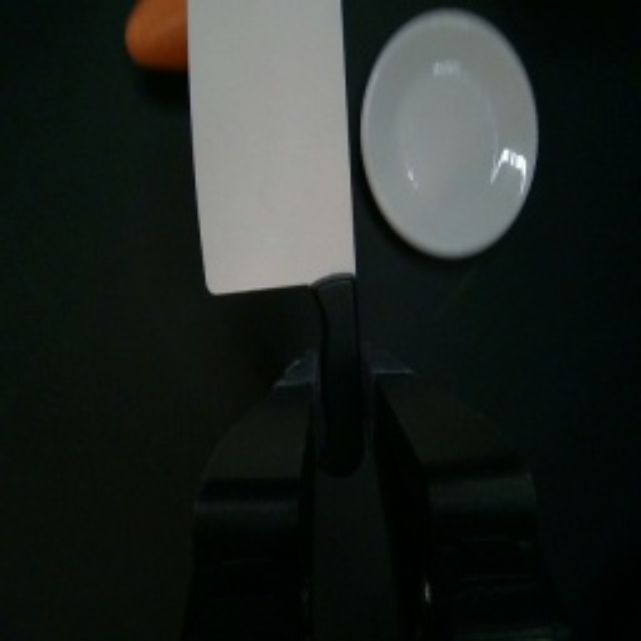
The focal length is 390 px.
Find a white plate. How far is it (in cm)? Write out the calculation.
Location: (454, 131)
Opposite edges: (361, 133), (537, 133)
Apparent span = 537 - 361 = 176 px
True span ≈ 9.8 cm
Depth = focal length · true span / apparent span = 390 · 9.8 / 176 = 21.7 cm
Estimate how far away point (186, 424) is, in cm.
20.6
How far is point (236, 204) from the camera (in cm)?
10.8
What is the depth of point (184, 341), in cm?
20.7
